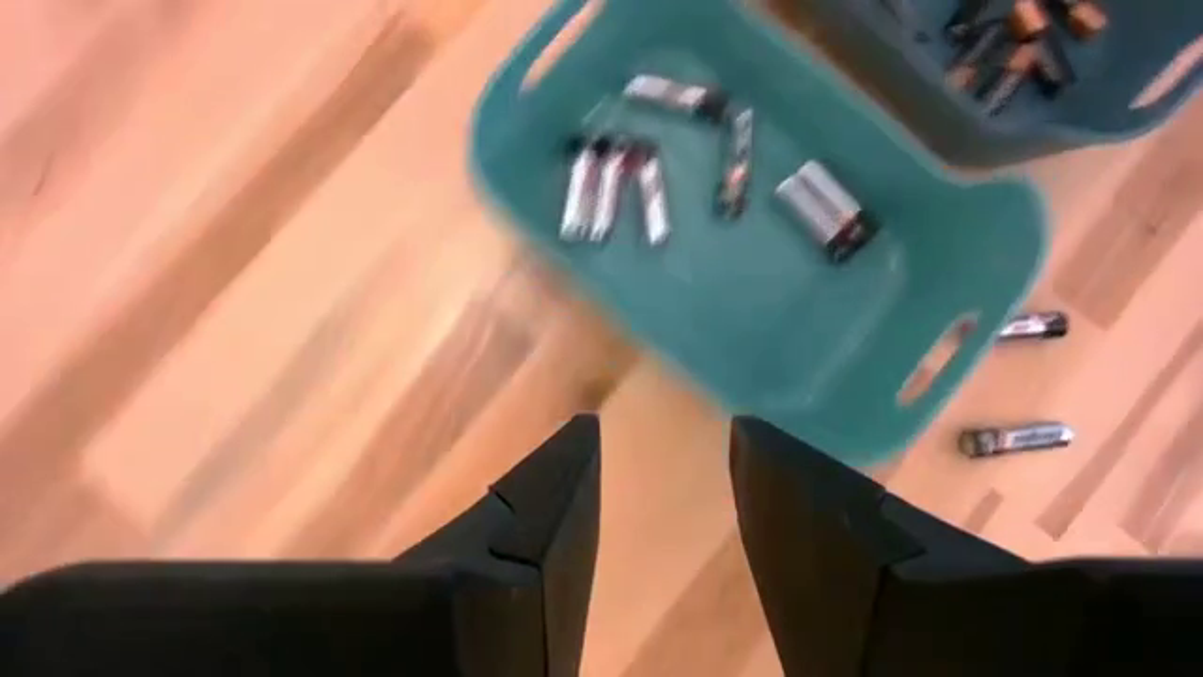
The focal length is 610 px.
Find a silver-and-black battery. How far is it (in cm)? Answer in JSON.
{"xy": [1038, 435], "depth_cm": 29.7}
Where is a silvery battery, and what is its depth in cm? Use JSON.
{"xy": [737, 168], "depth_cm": 29.4}
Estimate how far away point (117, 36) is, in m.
0.293
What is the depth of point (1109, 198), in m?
0.315
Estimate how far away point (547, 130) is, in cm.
28.4
